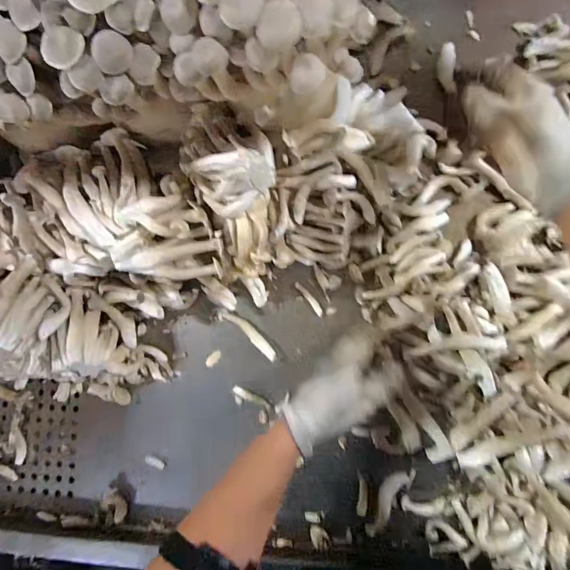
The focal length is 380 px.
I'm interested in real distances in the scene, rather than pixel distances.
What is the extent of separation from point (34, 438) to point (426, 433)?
0.568 m

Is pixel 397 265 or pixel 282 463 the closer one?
pixel 282 463

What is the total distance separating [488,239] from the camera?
0.483 meters

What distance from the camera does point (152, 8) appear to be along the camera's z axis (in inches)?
10.44

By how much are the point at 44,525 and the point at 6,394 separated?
0.202 metres

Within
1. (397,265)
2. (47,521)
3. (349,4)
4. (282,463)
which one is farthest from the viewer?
(47,521)

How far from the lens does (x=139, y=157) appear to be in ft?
1.469

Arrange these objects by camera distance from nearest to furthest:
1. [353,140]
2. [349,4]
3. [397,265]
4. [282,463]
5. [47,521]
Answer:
1. [349,4]
2. [282,463]
3. [353,140]
4. [397,265]
5. [47,521]

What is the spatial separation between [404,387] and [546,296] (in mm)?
207

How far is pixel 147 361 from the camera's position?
21.32 inches

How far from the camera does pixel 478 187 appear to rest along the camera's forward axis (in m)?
0.501

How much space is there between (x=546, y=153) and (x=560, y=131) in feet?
0.092

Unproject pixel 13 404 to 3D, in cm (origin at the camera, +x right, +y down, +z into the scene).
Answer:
(-42.2, 18.5, 58.8)

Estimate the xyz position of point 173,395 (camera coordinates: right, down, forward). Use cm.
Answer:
(-15.9, 15.7, 54.2)

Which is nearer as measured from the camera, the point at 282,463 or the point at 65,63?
the point at 65,63

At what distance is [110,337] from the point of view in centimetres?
52.4

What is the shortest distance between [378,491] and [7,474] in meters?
0.553

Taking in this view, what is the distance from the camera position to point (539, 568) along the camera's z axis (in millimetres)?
453

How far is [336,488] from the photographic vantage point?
508 millimetres

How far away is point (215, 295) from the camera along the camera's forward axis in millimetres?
490

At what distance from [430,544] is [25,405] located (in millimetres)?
598

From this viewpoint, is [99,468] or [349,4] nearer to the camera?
[349,4]

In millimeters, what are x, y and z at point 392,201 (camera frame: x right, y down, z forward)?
(145, -113, 512)
